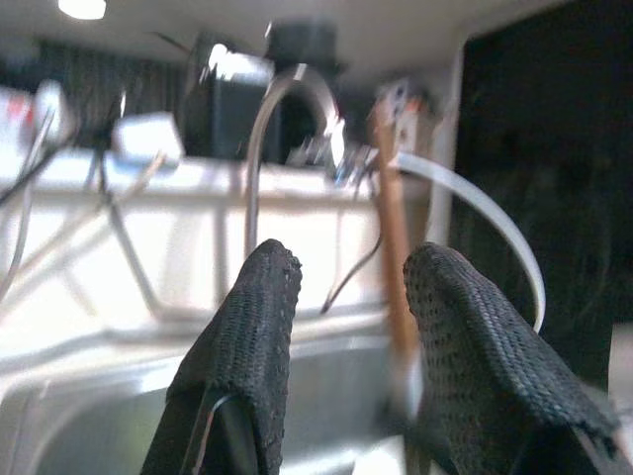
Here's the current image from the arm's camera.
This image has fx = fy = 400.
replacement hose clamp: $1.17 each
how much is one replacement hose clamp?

One replacement hose clamp costs $1.17.

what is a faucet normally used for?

It's used to turn a flow of water on and off, usually over a sink.

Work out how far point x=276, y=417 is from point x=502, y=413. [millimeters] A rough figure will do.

roughly 34 mm

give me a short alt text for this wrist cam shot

Two dark textured gripper fingers in front of a blurry, cluttered utility area with hoses and cables.

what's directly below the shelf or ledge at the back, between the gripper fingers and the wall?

A metal sink basin.

